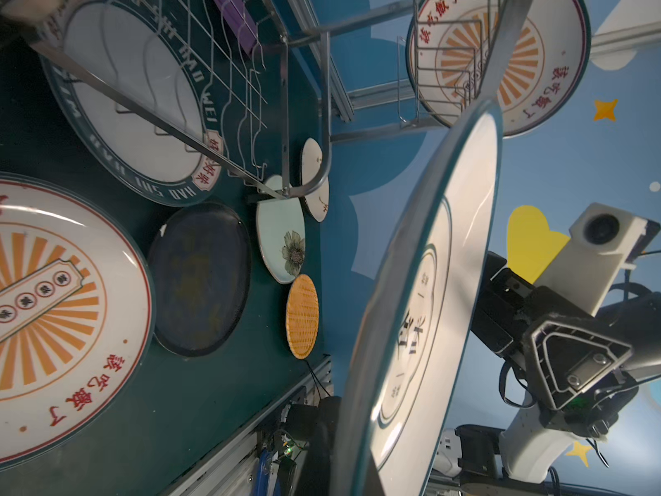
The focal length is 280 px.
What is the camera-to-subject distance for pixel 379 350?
0.07 m

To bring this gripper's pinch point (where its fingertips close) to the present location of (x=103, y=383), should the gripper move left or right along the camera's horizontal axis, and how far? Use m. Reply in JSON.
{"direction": "left", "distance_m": 0.197}

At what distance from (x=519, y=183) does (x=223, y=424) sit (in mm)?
845

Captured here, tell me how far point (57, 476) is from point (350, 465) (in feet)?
0.94

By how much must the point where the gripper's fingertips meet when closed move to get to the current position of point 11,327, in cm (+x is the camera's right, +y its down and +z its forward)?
(-22.0, -0.9, 10.1)

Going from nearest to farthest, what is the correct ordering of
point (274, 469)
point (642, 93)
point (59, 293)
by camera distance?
point (274, 469)
point (59, 293)
point (642, 93)

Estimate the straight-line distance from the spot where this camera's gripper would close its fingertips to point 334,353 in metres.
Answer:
0.83

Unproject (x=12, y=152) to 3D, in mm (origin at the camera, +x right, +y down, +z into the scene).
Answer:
(-226, -63, 208)

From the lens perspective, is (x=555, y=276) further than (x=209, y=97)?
No

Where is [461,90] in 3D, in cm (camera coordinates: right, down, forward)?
(15.8, -17.3, 34.9)

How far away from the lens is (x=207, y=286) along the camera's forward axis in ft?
1.20

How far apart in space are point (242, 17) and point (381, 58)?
0.40 m

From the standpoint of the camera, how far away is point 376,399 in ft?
0.23

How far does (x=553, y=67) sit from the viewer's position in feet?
1.10

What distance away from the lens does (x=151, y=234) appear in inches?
11.94

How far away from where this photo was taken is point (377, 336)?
0.07m

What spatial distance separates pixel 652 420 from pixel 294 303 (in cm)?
88.9

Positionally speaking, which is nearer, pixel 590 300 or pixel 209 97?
pixel 590 300

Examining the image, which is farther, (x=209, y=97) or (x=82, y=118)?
(x=209, y=97)

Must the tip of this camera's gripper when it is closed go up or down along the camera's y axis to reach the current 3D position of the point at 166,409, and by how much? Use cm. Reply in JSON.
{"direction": "down", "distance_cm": 11.0}

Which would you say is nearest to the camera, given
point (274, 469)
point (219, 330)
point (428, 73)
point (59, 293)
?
point (274, 469)

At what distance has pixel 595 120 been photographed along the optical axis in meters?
0.70

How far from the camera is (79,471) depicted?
218 mm

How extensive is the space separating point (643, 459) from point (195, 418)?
1007 mm

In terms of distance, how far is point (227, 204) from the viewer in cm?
42.2

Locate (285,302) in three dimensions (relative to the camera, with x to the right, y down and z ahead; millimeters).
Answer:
(-96, 111, 583)

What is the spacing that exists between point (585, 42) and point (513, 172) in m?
0.48
